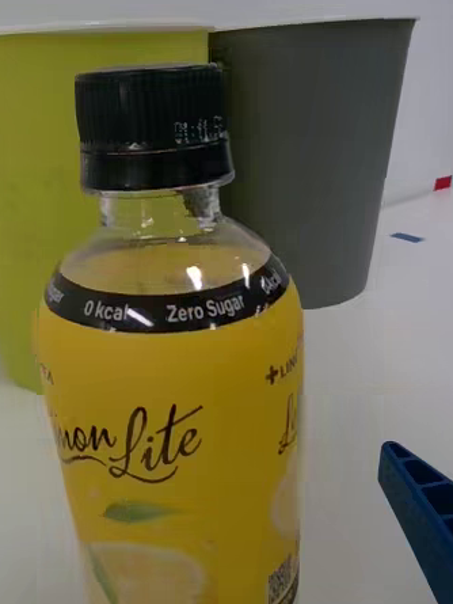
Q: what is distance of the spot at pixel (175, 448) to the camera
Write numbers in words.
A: Four inches.
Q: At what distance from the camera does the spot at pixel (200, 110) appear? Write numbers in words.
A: Four inches.
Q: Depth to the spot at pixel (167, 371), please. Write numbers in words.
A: Four inches.
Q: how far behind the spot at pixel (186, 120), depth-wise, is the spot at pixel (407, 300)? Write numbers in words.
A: Sixteen inches.
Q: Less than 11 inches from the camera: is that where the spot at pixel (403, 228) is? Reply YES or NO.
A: NO.
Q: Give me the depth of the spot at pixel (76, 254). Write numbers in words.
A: Four inches.
